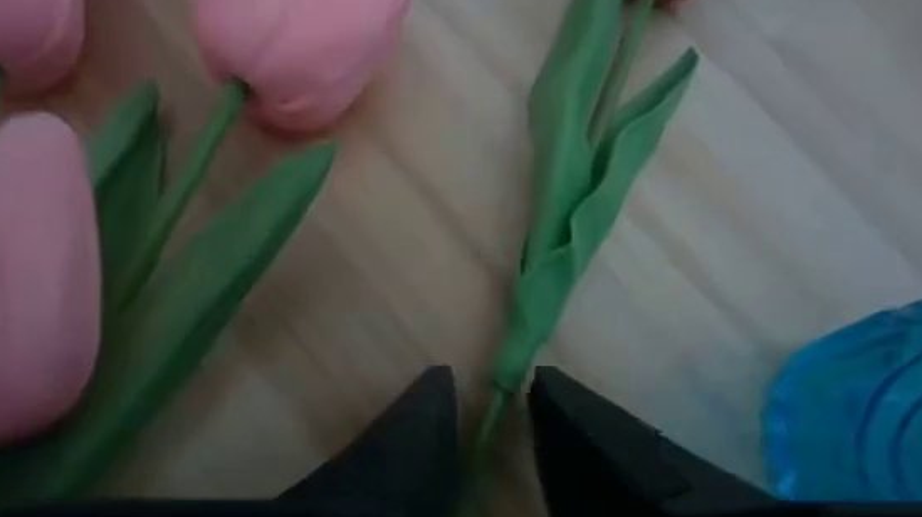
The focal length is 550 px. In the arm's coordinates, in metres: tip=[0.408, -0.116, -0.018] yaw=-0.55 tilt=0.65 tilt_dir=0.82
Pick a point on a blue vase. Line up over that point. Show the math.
Blue vase: pixel (875, 393)
Going straight down, the gripper lands at: (497, 387)
Error right in the picture ≈ 0.058 m
Error up in the picture ≈ -0.003 m
Picture right, in the arm's axes = (cos(yaw), sin(yaw)) = (cos(-0.55), sin(-0.55)) = (0.853, -0.523)
Picture up, in the arm's axes = (-sin(yaw), cos(yaw)) = (0.523, 0.853)
Move = error right × picture right + error up × picture up = 0.058 × (0.853, -0.523) + (-0.003) × (0.523, 0.853) = (0.048, -0.033) m
Goal = tip + move = (0.408, -0.116) + (0.048, -0.033) = (0.456, -0.149) m
Length of the move = √(0.048² + (-0.033)²) = 0.058 m
Lined up before the move (within 0.02 m)? 0.058 ≥ 0.02, so no
